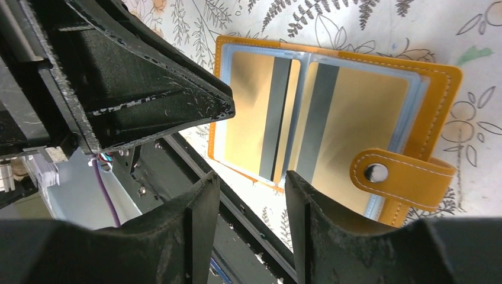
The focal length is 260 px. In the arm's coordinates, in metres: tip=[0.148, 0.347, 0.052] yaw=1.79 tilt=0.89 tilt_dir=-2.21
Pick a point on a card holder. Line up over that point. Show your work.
Card holder: at (328, 103)
Where the gripper would land: (283, 162)
Error right in the picture ≈ 0.031 m
Error up in the picture ≈ 0.041 m
Picture right, in the arm's axes = (cos(yaw), sin(yaw)) = (cos(1.79), sin(1.79)) = (-0.217, 0.976)
Picture up, in the arm's axes = (-sin(yaw), cos(yaw)) = (-0.976, -0.217)
Move = error right × picture right + error up × picture up = 0.031 × (-0.217, 0.976) + 0.041 × (-0.976, -0.217) = (-0.047, 0.021) m
Goal = tip + move = (0.148, 0.347) + (-0.047, 0.021) = (0.101, 0.368) m
Distance to move = √((-0.047)² + 0.021²) = 0.051 m
Lined up already (within 0.02 m)? 0.051 ≥ 0.02, so no
